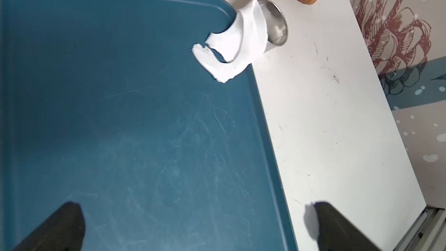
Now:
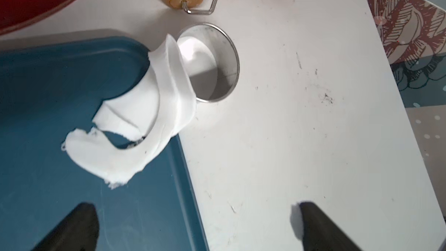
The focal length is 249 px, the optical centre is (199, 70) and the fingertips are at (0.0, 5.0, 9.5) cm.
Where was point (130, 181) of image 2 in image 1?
[226, 82]
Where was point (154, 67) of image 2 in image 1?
[244, 16]
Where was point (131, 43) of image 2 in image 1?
[225, 4]
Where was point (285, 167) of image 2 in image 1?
[310, 114]
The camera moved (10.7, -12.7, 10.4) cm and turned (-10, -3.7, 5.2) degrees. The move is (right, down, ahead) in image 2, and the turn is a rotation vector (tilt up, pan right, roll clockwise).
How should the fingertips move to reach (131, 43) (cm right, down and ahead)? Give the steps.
In image 1: (225, 4)
Lens distortion: small
Without the rotation = (225, 4) rotated by (10, 3.7, -5.2) degrees = (235, -49)
Parallax in x = 235 - 131 = 104 px
Pixels from centre = 235 - 199 = 36 px
Depth = (focal length · move right - pixels from centre · move ahead) / parallax = (249 · 10.7 - 36 · 10.4) / 104 = (2664.3 - 374.4) / 104 = 2289.9 / 104 = 22.0 cm
Right of the camera = (x - centre x) · depth / focal length = (131 - 199) · 22.0 / 249 = -6.0 cm
Down from the camera = (y - centre y) · depth / focal length = (43 - 70) · 22.0 / 249 = -2.4 cm
From the fingertips = (right, down, depth) - fingertips = (-6.0, -2.4, 22.0) - (0.0, 5.0, 9.5) = (-6.0, -7.4, 12.5) cm
If I closed now, would that point be between the fingertips? no
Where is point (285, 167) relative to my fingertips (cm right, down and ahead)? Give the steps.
In image 1: (310, 114)
Lens distortion: small
Without the rotation = (310, 114) rotated by (10, 3.7, -5.2) degrees = (330, 60)
Parallax in y = 60 - 167 = -107 px
Pixels from centre = 60 - 70 = -10 px
Depth = (focal length · move down - pixels from centre · move ahead) / parallax = (249 · (-12.7) - (-10) · 10.4) / (-107) = (-3162.3 - (-104)) / (-107) = -3058.3 / (-107) = 28.6 cm
Right of the camera ≈ 9.9 cm
Down from the camera ≈ 10.4 cm
From the fingertips = (right, down, depth) - fingertips = (9.9, 10.4, 28.6) - (0.0, 5.0, 9.5) = (9.9, 5.4, 19.1) cm
If I closed now, would that point be between the fingertips? no
